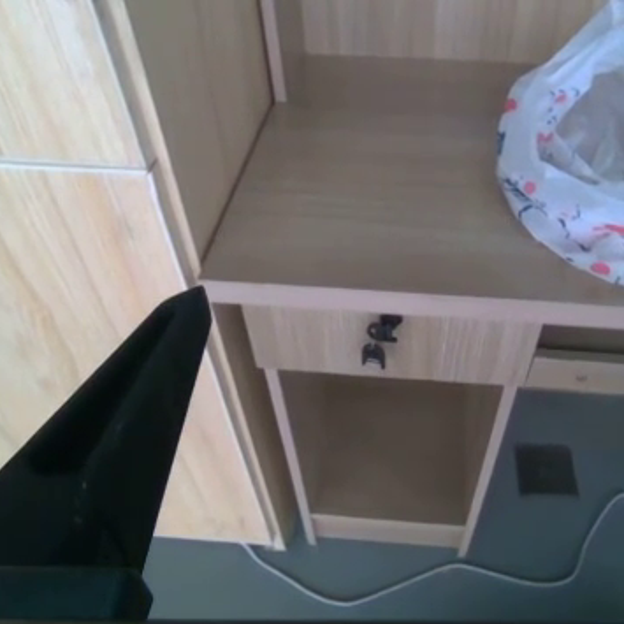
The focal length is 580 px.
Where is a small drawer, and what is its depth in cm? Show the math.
Pixel: (450, 350)
Edge pixels: (250, 336), (530, 355)
Size in pixels = sqrt((530 - 250)**2 + (355 - 336)**2) = 281 px
True size ~ 28.5 cm
Distance from the camera = focal length * true size / size in pixels = 580 * 28.5 / 281 = 58.8 cm
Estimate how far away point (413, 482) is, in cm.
99.1
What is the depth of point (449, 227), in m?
0.57
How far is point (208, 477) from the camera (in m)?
0.79
